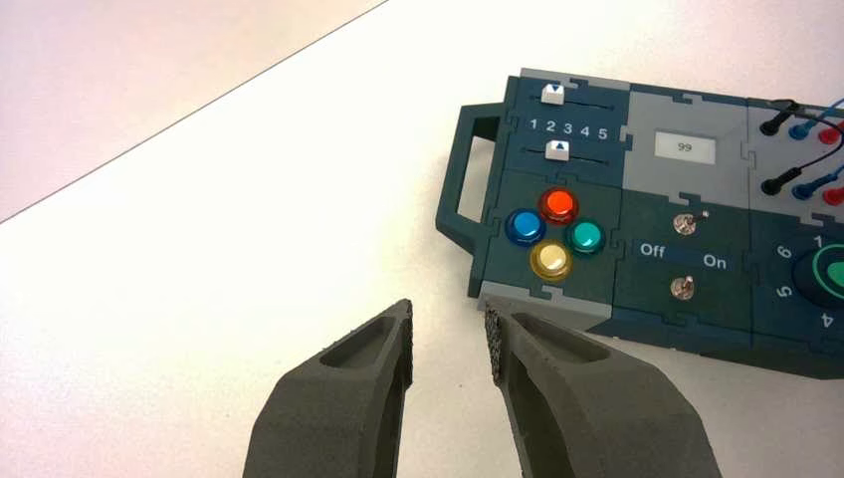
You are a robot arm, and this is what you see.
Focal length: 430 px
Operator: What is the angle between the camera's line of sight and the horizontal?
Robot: approximately 71°
